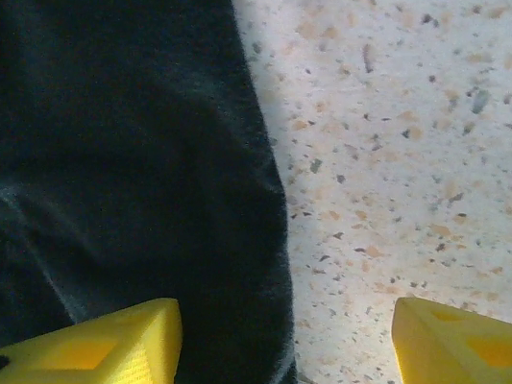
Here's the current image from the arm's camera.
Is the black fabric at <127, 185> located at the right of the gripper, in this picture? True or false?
False.
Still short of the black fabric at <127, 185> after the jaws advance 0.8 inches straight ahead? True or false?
True.
